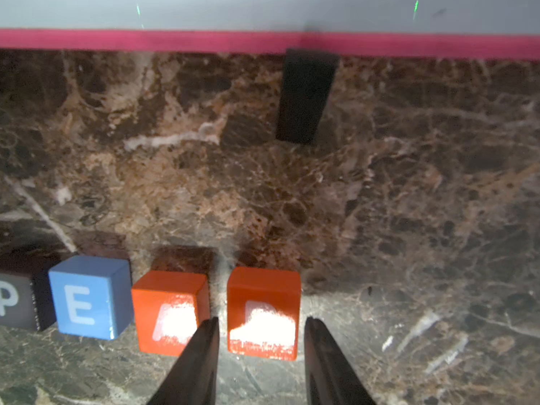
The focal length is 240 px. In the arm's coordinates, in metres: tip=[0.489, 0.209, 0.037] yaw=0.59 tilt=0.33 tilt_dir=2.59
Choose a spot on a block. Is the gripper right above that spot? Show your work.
Block: pixel (91, 281)
Spot straight below the gripper: (260, 332)
Offset right in the image ≈ -0.075 m
Offset up in the image ≈ 0.013 m
Image right, in the arm's axes = (cos(yaw), sin(yaw)) = (cos(0.59), sin(0.59)) = (0.831, 0.556)
Image up, in the arm's axes = (-sin(yaw), cos(yaw)) = (-0.556, 0.831)
Move = offset right × image right + offset up × image up = -0.075 × (0.831, 0.556) + 0.013 × (-0.556, 0.831) = (-0.070, -0.031) m
Goal = tip + move = (0.489, 0.209) + (-0.070, -0.031) = (0.419, 0.178) m
Distance to move = √((-0.070)² + (-0.031)²) = 0.077 m
Lined up (within 0.02 m)? 0.077 ≥ 0.02, so no
